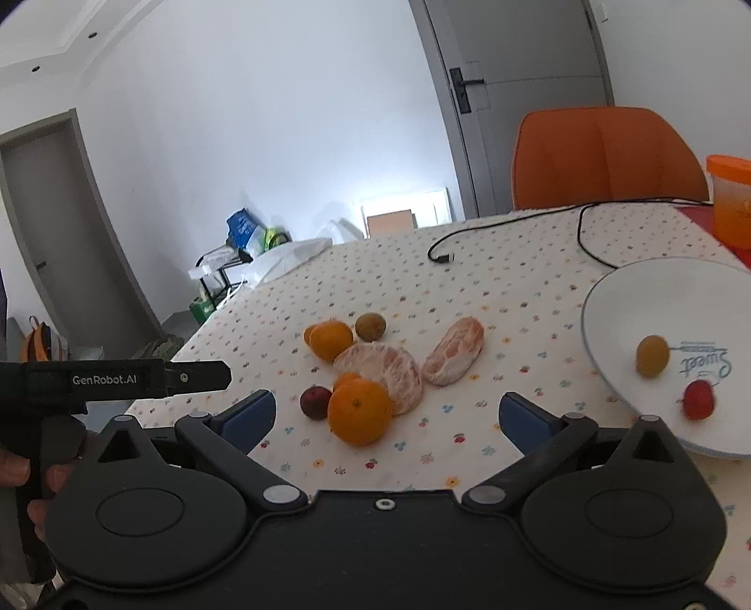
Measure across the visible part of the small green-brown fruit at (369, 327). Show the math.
Physical size ≈ 2.9 cm
Endpoints: (354, 327), (386, 327)
Size in the image = 386 - 354 = 32 px
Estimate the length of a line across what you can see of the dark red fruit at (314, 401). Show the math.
Physical size ≈ 2.6 cm
Endpoints: (310, 419), (318, 385)
Size in the image = √((318 - 310)² + (419 - 385)²) = 35 px
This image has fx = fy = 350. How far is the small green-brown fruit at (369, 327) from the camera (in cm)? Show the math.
Distance from the camera = focal length · physical size / size in the image = 350 · 2.9 / 32 = 31.7 cm
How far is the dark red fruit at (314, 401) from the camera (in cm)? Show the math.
Distance from the camera = focal length · physical size / size in the image = 350 · 2.6 / 35 = 26.0 cm
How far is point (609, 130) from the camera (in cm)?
59.7
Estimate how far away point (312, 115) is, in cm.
160.8
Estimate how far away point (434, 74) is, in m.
1.381
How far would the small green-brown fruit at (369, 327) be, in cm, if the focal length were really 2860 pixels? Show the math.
Distance from the camera = focal length · physical size / size in the image = 2860 · 2.9 / 32 = 259.2 cm
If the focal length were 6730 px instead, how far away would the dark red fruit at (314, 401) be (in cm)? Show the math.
Distance from the camera = focal length · physical size / size in the image = 6730 · 2.6 / 35 = 499.9 cm
